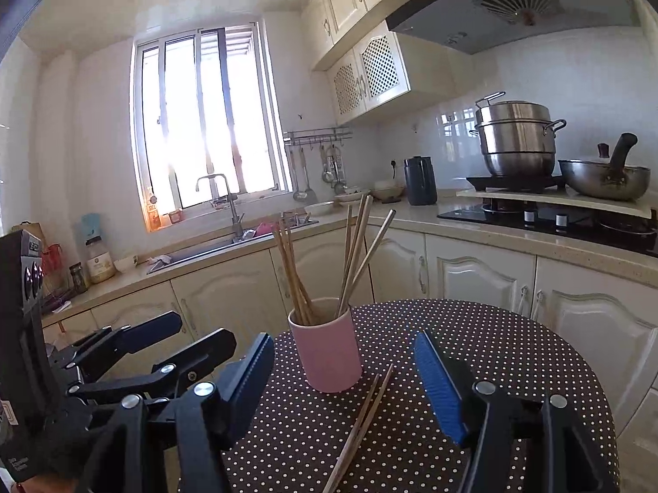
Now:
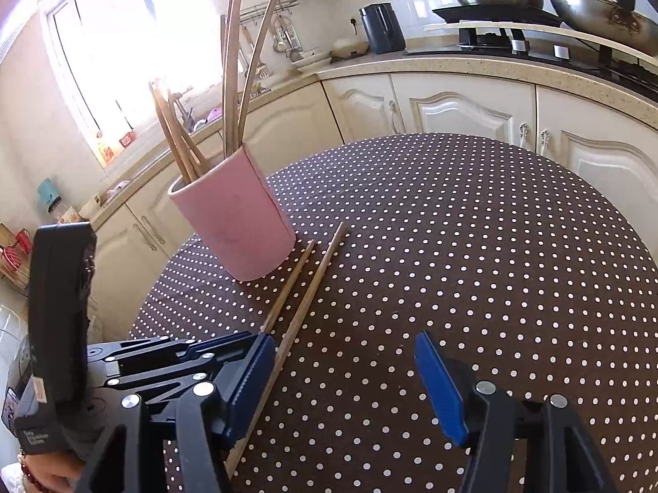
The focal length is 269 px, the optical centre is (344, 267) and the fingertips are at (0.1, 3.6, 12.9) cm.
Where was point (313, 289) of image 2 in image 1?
[374, 410]
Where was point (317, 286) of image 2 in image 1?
[376, 408]
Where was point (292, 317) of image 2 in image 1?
[361, 427]
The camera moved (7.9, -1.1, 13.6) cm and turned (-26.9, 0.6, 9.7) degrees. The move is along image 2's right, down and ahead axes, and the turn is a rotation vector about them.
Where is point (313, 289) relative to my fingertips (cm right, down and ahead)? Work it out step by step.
In image 1: (374, 410)
Lens distortion: too large to triangulate
Depth by eye ≈ 21.1 cm
Right of the camera = (x - centre x) × depth / focal length = (313 - 344) × 21.1 / 269 = -2.4 cm
Down from the camera = (y - centre y) × depth / focal length = (289 - 267) × 21.1 / 269 = 1.7 cm
Offset = (right, down, depth) - fingertips = (-2.4, 1.7, 21.1) - (0.1, 3.6, 12.9) = (-2.5, -1.9, 8.2) cm
If I closed now, would that point be between the fingertips? no
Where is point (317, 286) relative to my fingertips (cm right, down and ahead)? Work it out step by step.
In image 1: (376, 408)
Lens distortion: too large to triangulate
Depth by eye ≈ 21.3 cm
Right of the camera = (x - centre x) × depth / focal length = (317 - 344) × 21.3 / 269 = -2.1 cm
Down from the camera = (y - centre y) × depth / focal length = (286 - 267) × 21.3 / 269 = 1.5 cm
Offset = (right, down, depth) - fingertips = (-2.1, 1.5, 21.3) - (0.1, 3.6, 12.9) = (-2.2, -2.1, 8.4) cm
If I closed now, would that point be between the fingertips? no
